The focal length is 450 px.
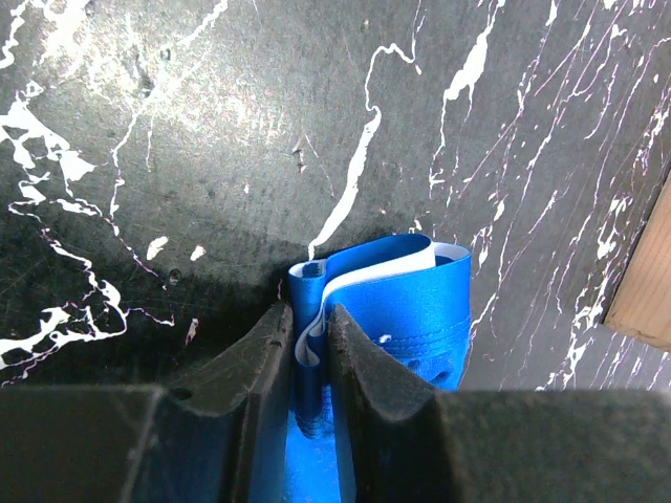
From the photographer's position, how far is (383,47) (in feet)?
0.466

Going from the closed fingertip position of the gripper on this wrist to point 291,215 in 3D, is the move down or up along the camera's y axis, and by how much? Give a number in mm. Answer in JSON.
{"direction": "up", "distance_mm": 30}

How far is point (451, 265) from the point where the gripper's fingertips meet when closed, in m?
0.052

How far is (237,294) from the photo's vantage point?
137 mm

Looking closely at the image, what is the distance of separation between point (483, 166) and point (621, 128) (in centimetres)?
12.4

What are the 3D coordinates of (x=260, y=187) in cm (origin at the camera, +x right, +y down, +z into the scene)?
(-2.2, -1.9, 13.0)

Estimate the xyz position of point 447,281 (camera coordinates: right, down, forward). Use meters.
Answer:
(0.038, 0.010, 0.157)

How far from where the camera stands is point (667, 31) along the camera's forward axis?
257 millimetres

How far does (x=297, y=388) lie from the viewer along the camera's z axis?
140 millimetres

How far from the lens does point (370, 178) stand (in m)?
0.156

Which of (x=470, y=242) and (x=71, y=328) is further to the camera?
(x=470, y=242)

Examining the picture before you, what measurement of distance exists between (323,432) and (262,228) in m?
0.070

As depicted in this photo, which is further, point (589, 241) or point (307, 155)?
point (589, 241)

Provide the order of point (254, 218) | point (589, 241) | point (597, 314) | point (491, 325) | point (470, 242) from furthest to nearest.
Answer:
point (597, 314)
point (589, 241)
point (491, 325)
point (470, 242)
point (254, 218)

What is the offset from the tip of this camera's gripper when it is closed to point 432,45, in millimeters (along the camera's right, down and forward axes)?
(42, -88, 5)

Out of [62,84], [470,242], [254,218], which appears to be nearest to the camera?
[62,84]

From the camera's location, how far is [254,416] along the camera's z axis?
0.069 m

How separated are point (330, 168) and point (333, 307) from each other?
0.044m

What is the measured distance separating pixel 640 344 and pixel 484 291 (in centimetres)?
29.2

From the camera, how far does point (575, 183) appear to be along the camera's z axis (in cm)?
24.7

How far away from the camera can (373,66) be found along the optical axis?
0.142 m

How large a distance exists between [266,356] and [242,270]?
46mm

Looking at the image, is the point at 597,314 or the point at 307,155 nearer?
the point at 307,155

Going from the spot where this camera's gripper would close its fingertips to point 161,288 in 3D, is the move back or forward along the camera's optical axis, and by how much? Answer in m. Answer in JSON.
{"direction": "back", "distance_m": 0.028}

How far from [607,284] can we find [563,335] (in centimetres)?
5.4

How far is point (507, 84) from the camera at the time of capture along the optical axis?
18.5 cm

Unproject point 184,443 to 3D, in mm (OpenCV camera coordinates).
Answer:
(-15, 19, 44)
